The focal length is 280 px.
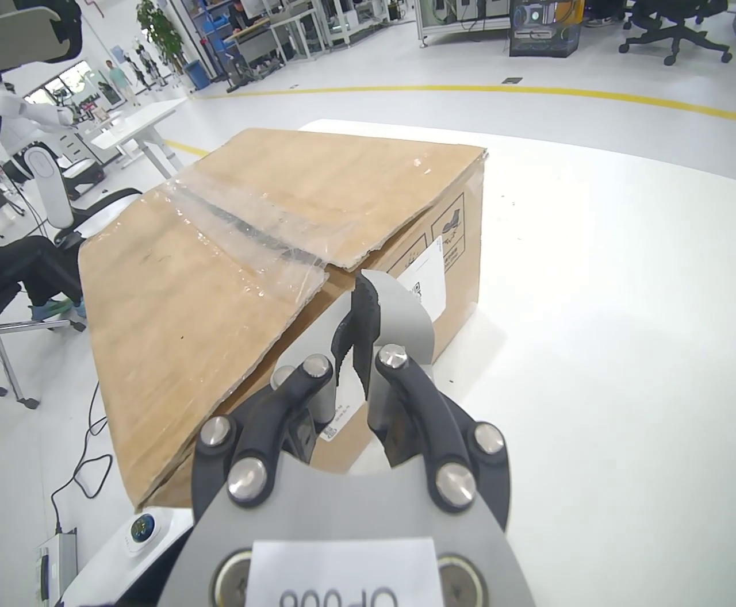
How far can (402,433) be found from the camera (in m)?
0.083

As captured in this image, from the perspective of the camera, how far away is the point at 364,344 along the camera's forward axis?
0.108 m

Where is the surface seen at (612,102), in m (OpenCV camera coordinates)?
(1.500, -1.112, 1.399)

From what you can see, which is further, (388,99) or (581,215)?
(388,99)

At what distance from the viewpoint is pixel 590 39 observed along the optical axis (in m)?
1.942

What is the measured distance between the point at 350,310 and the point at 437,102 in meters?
2.461

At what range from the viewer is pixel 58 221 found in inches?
66.50

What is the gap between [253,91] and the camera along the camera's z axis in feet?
13.273

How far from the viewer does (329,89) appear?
294.7cm

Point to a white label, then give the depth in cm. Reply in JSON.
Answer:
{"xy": [427, 277], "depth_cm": 17.0}

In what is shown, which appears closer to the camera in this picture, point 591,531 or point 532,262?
point 591,531

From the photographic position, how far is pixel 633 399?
193mm

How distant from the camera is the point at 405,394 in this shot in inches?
3.07

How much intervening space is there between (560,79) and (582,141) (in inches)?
33.04

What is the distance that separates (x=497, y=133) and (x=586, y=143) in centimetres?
46.4

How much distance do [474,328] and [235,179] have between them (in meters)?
0.257

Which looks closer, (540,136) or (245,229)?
(245,229)

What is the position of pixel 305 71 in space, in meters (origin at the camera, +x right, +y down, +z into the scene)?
(-0.665, -3.197, 3.802)
